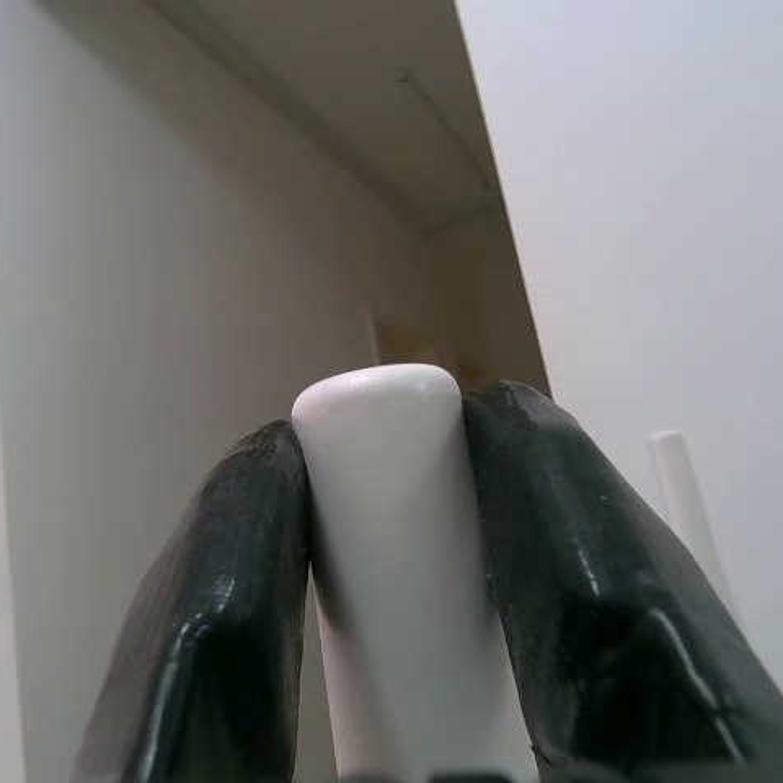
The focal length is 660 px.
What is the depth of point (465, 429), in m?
0.091
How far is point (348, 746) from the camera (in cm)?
9.3
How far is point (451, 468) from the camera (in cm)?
8.8
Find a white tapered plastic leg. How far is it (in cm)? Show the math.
Pixel: (418, 672)
Endpoints: (320, 594), (481, 567)
Size in the image = sqrt((481 - 320)^2 + (594 - 567)^2) = 163 px
Physical size ≈ 2.3 cm
Distance = focal length * physical size / size in the image = 660 * 2.3 / 163 = 9.3 cm
